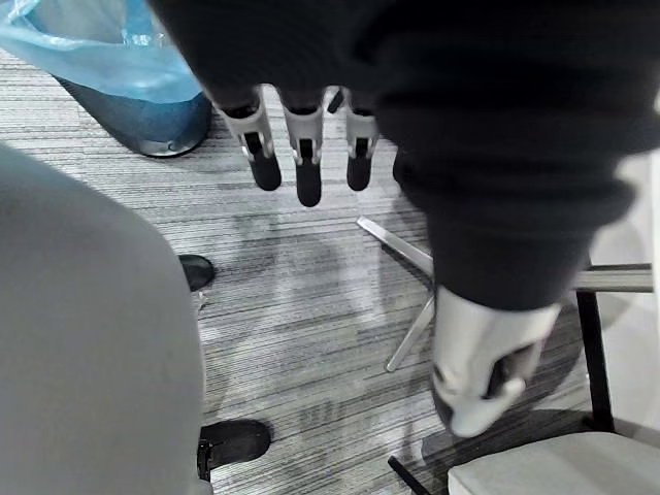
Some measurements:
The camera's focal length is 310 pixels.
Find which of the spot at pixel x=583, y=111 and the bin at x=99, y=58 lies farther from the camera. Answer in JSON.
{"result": "bin at x=99, y=58"}
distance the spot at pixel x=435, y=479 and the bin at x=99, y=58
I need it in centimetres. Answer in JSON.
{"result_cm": 85}
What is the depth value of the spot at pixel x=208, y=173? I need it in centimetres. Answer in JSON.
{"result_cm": 55}
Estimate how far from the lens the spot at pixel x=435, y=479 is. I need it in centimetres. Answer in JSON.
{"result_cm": 66}
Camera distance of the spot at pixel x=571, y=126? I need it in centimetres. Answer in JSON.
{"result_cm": 4}
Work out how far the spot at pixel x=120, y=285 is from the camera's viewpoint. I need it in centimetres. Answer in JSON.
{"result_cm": 14}
